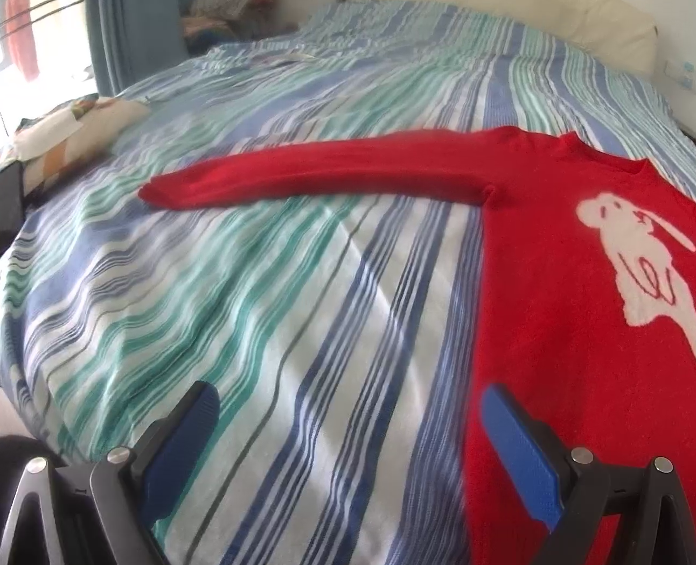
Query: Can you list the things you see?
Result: I can see a red sweater with a white animal design, a bed with a striped cover, a blue-grey curtain and my two gripper fingers.
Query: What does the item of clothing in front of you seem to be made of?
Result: It seems to be made of a soft knitted fabric.
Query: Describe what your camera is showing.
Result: A red long-sleeved sweater with a white animal on the front is laid out on a bed with a blue, green and white striped cover, with my gripper fingers in the foreground.
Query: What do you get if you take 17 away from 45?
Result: 28
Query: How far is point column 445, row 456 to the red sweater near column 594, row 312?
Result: approx. 5.6 inches
